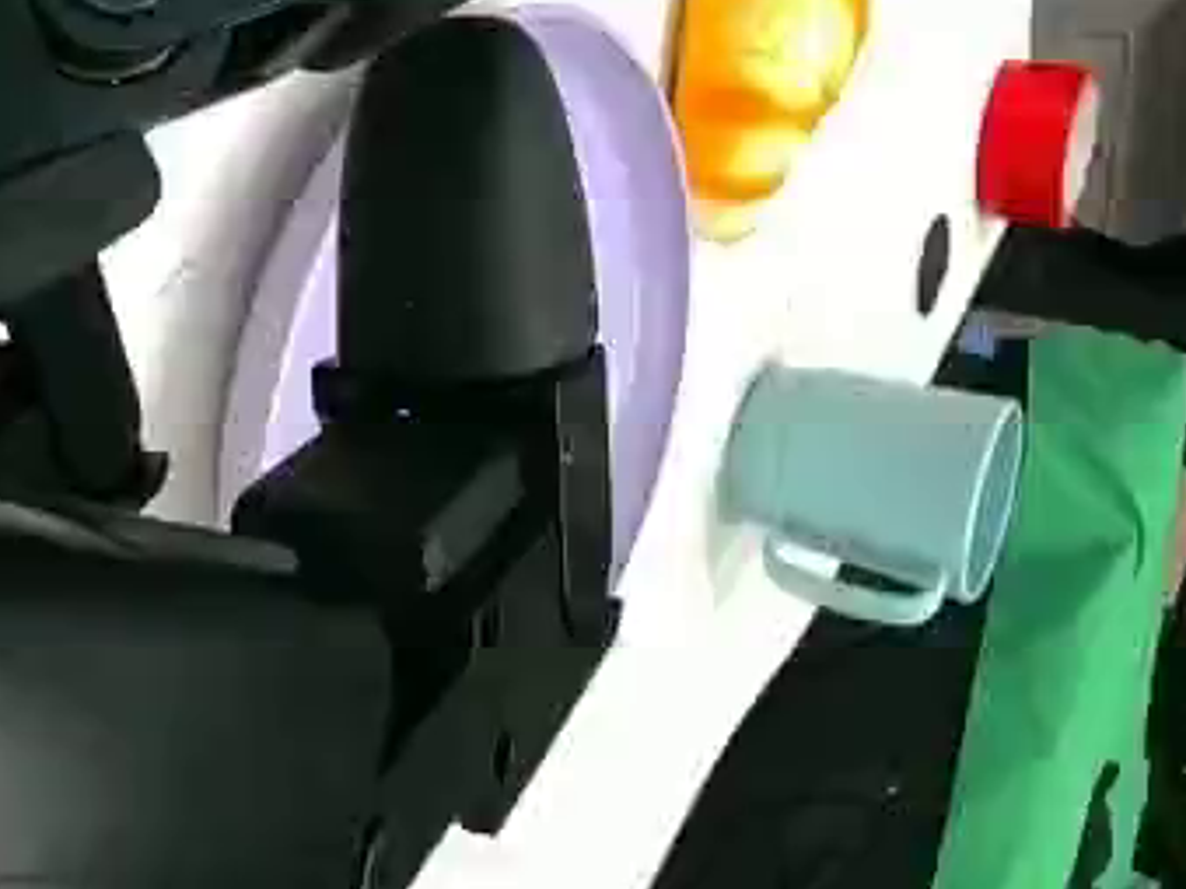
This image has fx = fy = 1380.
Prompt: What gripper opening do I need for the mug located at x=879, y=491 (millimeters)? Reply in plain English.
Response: A gripper closing on the mug located at x=879, y=491 needs an opening of about 112 millimeters.

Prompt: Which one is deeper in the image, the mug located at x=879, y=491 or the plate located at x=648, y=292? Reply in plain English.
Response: Of the plate located at x=648, y=292 and the mug located at x=879, y=491, the one farther from the camera is the mug.

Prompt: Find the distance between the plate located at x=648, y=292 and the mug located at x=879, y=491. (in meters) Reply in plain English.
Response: The distance from the plate located at x=648, y=292 to the mug located at x=879, y=491 is 0.16 meters.

